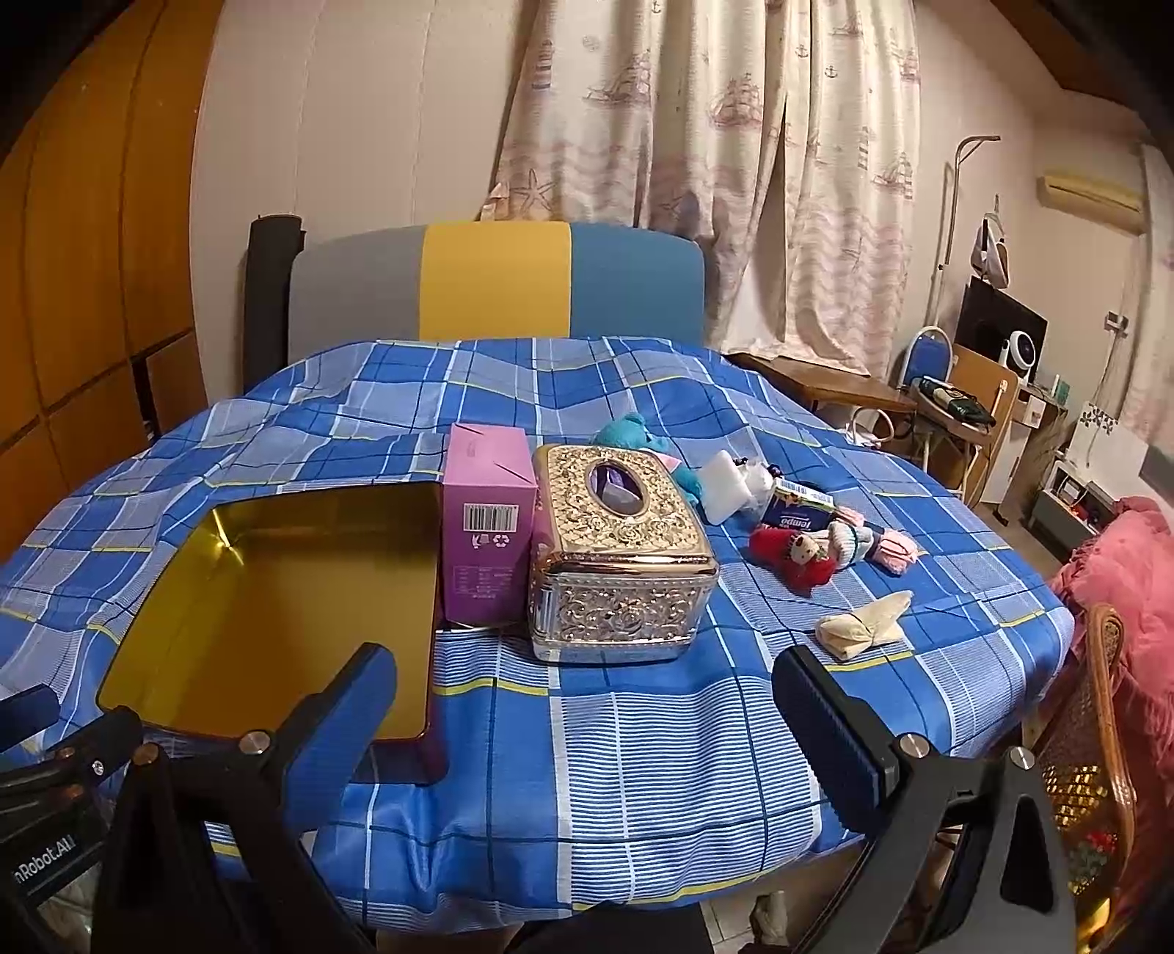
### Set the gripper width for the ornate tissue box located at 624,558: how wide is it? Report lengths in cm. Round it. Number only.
11

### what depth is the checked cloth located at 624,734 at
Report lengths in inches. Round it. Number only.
10

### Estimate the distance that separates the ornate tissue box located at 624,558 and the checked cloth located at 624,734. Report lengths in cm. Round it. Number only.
12

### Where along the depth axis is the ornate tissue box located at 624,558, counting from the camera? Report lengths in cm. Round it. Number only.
27

